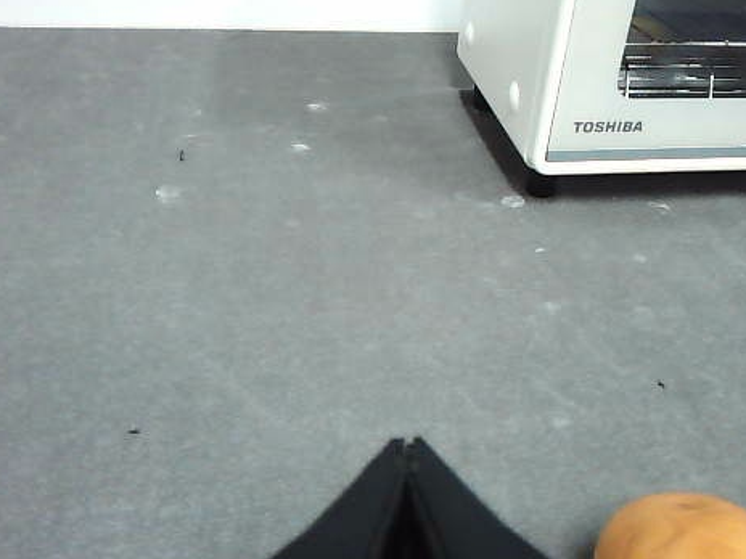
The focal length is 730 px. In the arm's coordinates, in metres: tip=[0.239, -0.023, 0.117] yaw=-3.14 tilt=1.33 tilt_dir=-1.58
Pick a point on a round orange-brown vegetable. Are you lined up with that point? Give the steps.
Round orange-brown vegetable: at (708, 553)
Going straight down, the gripper lands: below the picture
Gap right in the picture: about 0.077 m
Gap up in the picture: about 0.032 m
Picture right, in the arm's axes = (cos(yaw), sin(yaw)) = (cos(-3.14), sin(-3.14)) = (-1.000, -0.002)
Picture up, in the arm's axes = (-sin(yaw), cos(yaw)) = (0.002, -1.000)
Move = gap right * picture right + gap up * picture up = 0.077 * (-1.000, -0.002) + 0.032 * (0.002, -1.000) = (-0.077, -0.032) m
Target = tip + move = (0.239, -0.023) + (-0.077, -0.032) = (0.162, -0.055) m
Length of the move = sqrt((-0.077)^2 + (-0.032)^2) = 0.083 m
Lined up (within 0.02 m)? 0.083 >= 0.02, so no
